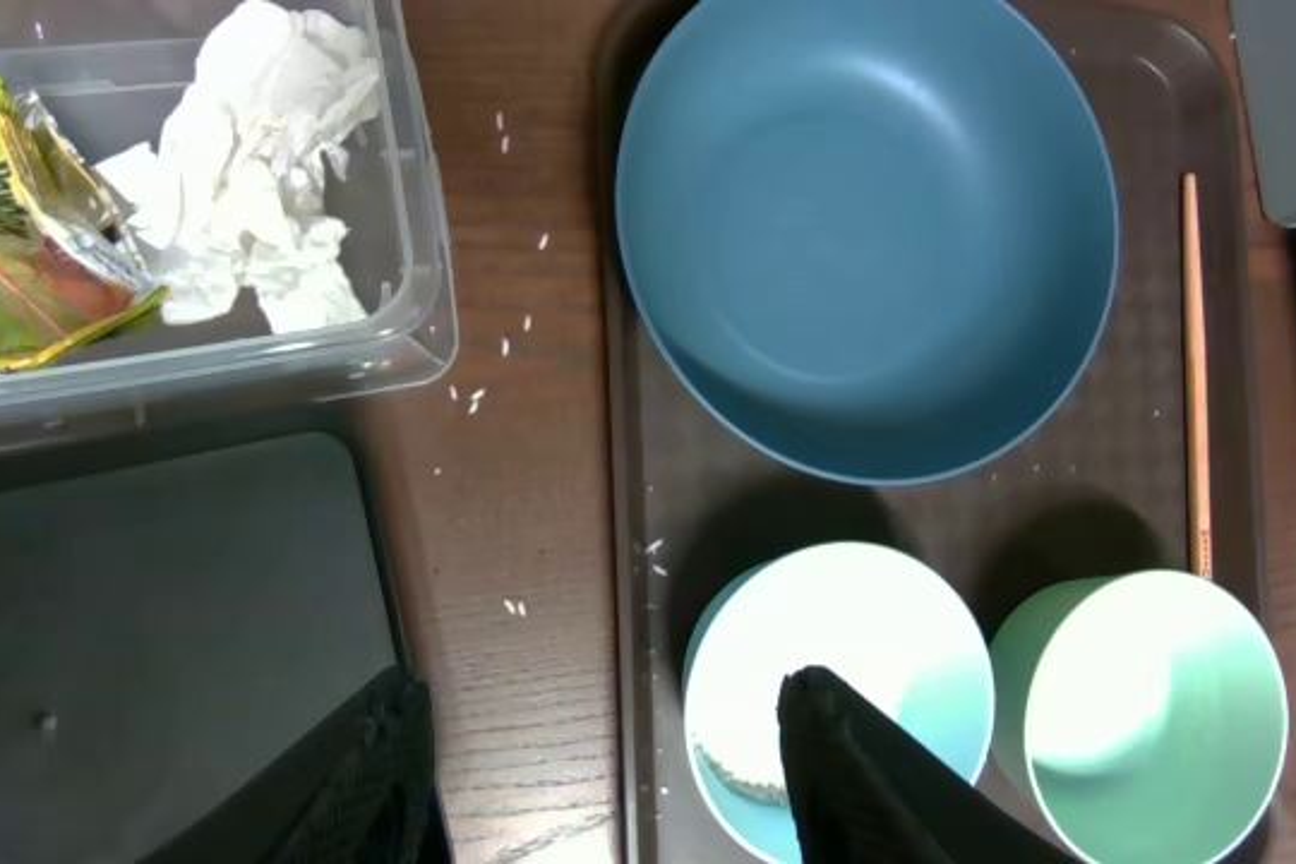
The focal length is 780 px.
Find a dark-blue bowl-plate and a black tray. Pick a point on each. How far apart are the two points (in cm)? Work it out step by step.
Dark-blue bowl-plate: at (870, 195), depth ≈ 33.5 cm
Black tray: at (1066, 512), depth ≈ 34.9 cm
Offset in the image plane ≈ 16.7 cm
Depth offset = 34.9 - 33.5 = 1.4 cm
Total distance = √(offset in the image plane² + depth offset²) = √(16.7² + 1.4²) = 16.8 cm
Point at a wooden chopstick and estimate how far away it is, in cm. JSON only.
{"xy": [1196, 339], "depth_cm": 35.8}
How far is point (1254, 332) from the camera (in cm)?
37.0
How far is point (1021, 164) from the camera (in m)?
0.318
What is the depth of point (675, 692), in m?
0.316
